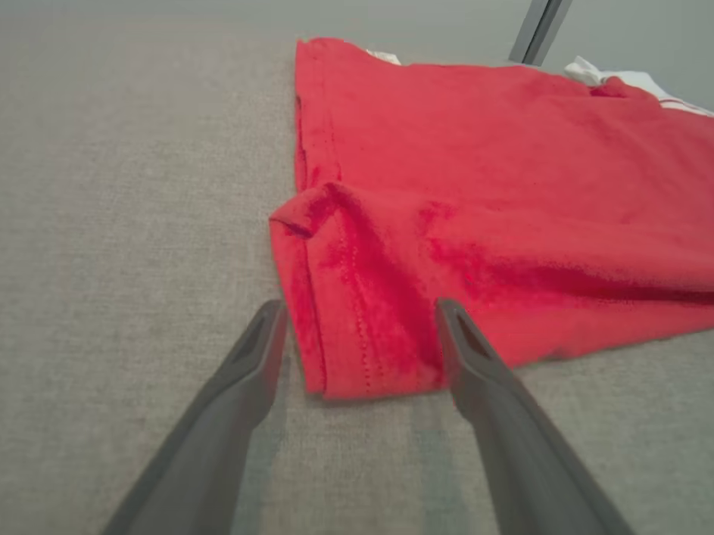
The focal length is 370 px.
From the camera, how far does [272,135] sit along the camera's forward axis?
7.83 inches

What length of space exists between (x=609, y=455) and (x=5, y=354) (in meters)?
0.199

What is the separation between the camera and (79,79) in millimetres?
220

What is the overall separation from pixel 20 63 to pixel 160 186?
6.56 inches

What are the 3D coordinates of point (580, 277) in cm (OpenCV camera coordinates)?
(9.0, 0.4, 14.6)

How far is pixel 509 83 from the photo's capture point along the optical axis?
0.267 meters

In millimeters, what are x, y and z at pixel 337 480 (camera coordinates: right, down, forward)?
(-6, 62, 105)

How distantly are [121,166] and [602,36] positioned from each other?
0.786m

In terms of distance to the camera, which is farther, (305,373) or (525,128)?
(525,128)

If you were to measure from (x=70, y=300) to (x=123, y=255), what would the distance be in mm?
23

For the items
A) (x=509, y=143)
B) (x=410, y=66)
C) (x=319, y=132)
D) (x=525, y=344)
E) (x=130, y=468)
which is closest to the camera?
(x=130, y=468)

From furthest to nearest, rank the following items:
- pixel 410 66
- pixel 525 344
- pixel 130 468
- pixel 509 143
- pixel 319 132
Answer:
pixel 410 66
pixel 509 143
pixel 319 132
pixel 525 344
pixel 130 468

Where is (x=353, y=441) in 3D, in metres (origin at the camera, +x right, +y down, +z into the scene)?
(-0.001, 0.054, 0.112)

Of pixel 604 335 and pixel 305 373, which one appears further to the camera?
pixel 604 335

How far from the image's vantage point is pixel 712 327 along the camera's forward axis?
15.7 centimetres

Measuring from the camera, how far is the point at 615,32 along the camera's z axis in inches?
24.56

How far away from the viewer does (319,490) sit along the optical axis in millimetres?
103

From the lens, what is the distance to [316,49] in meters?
0.257

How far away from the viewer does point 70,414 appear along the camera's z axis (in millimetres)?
107

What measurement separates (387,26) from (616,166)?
48.6 cm

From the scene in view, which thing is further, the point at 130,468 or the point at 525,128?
the point at 525,128

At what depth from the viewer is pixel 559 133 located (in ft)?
0.768

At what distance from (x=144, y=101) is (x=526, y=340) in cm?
22.7
